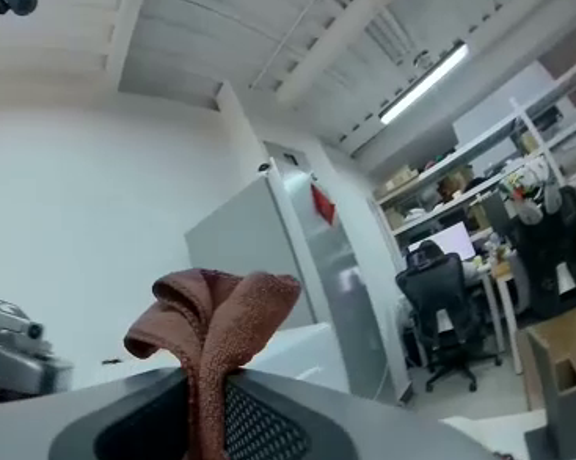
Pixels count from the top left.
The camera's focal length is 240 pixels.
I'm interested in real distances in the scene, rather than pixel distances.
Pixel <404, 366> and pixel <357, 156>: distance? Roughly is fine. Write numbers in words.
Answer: ten feet
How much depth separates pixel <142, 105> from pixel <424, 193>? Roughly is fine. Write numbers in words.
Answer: seven feet
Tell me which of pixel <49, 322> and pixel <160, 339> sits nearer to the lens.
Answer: pixel <160, 339>
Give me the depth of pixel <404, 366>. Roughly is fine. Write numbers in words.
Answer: six feet
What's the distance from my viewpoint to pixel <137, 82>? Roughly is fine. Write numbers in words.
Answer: five feet
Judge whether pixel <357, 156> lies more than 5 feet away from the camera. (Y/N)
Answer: Y
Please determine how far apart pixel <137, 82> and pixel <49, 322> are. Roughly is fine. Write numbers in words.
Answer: six feet
